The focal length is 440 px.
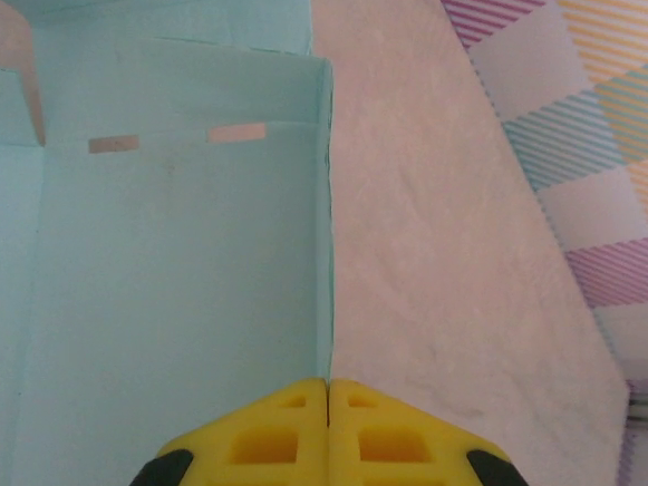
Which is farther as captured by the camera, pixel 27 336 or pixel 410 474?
pixel 27 336

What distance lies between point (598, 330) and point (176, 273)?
540 millimetres

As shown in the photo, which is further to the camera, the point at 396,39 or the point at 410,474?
the point at 396,39

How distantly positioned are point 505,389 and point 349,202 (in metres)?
0.214

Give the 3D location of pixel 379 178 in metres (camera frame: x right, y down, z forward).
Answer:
(0.038, -0.044, 0.302)

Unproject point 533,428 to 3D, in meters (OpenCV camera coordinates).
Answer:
(0.182, 0.161, 0.378)

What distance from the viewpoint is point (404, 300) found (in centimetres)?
29.6

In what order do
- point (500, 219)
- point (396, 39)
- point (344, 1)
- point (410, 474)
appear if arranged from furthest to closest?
point (500, 219)
point (396, 39)
point (344, 1)
point (410, 474)

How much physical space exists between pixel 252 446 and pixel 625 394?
0.620m

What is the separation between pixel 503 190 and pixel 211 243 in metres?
0.353

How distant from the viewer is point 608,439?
479 millimetres

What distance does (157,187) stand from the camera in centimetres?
14.6

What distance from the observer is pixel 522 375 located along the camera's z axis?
0.382m

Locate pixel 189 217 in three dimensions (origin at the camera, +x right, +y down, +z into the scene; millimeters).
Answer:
(-44, -8, 144)

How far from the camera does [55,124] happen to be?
0.499 feet

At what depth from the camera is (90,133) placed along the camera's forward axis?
0.150m

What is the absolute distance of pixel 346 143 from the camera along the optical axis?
0.286 metres

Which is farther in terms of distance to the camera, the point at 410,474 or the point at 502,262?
the point at 502,262

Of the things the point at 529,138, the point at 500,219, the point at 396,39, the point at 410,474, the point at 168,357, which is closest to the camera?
the point at 410,474

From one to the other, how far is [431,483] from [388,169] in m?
0.268

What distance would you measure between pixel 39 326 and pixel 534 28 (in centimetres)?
45.4

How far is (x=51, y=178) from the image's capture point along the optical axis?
149mm

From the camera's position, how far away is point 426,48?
0.375m
